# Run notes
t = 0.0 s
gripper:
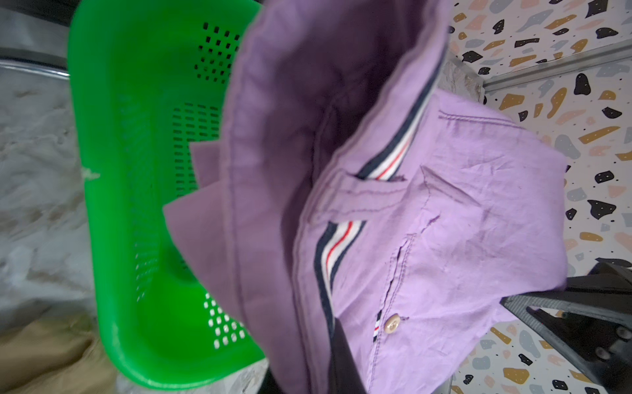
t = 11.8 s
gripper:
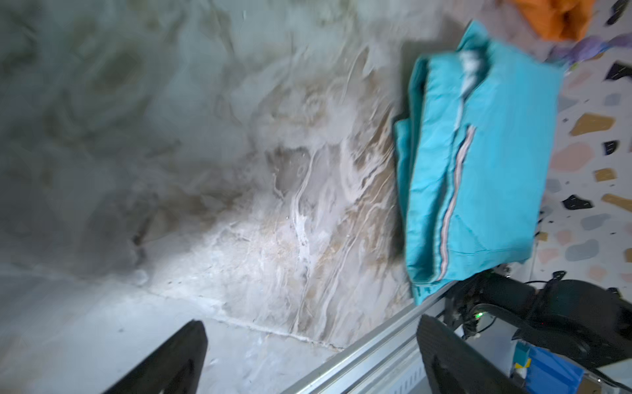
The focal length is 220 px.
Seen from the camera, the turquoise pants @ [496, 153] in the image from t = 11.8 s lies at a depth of 26.8 cm.
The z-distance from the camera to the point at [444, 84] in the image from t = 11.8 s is 18.0 cm.
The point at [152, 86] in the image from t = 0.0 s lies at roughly 18.4 cm from the camera.
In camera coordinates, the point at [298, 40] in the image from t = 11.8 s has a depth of 14.4 cm.
